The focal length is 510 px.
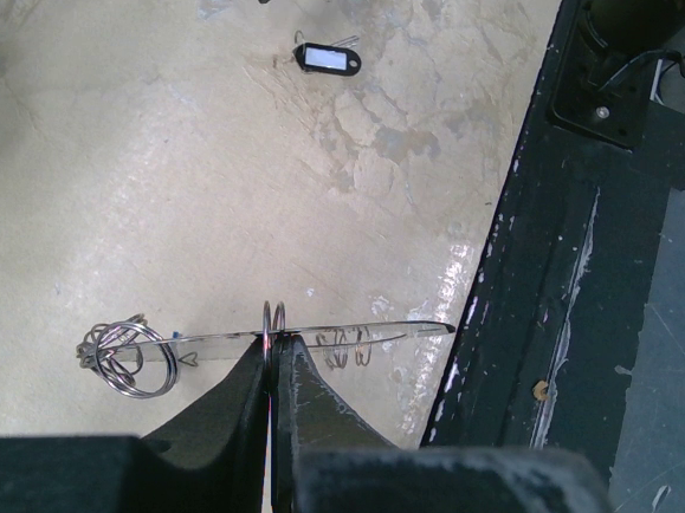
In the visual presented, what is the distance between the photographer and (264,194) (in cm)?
33.3

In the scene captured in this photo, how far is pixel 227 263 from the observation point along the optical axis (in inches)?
12.42

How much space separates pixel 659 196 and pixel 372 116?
213 millimetres

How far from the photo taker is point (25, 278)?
0.955 feet

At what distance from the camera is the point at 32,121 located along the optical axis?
1.047 feet

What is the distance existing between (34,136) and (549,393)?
36.6 cm

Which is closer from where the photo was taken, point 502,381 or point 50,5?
point 502,381

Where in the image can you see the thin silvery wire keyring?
[367, 329]

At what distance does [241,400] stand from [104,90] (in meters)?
0.314

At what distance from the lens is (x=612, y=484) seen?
1.021 ft

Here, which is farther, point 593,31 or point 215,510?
point 593,31

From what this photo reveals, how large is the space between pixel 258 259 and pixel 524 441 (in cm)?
19.6

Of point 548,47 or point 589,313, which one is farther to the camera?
point 548,47

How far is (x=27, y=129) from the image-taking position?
31.7 cm

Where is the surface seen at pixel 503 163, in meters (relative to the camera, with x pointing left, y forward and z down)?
(-0.114, 0.371, -0.066)

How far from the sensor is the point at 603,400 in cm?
32.6

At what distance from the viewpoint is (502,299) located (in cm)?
33.8

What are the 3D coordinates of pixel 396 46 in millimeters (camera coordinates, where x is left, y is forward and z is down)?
(-40, 384, -157)
